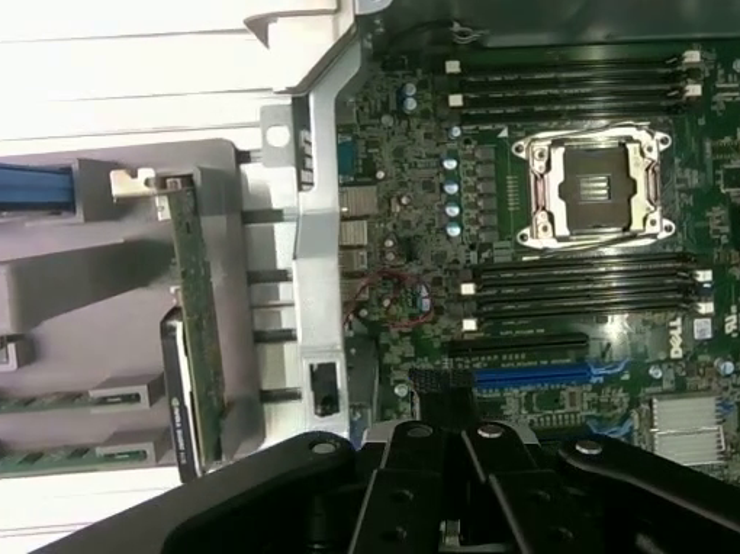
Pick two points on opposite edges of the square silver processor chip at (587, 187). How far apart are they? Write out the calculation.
Physical span: about 8.4 cm
Endpoints: (530, 191), (661, 184)
Span in the image = sqrt((661 - 530)^2 + (191 - 184)^2) = 131 px
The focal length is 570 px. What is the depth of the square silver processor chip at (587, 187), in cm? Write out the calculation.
Distance from the camera = focal length * physical span / span in the image = 570 * 8.4 / 131 = 36.5 cm
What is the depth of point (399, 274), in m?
0.360
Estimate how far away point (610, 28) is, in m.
0.329
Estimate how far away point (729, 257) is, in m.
0.367
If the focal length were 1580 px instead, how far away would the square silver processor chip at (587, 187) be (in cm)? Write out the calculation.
Distance from the camera = focal length * physical span / span in the image = 1580 * 8.4 / 131 = 101.3 cm
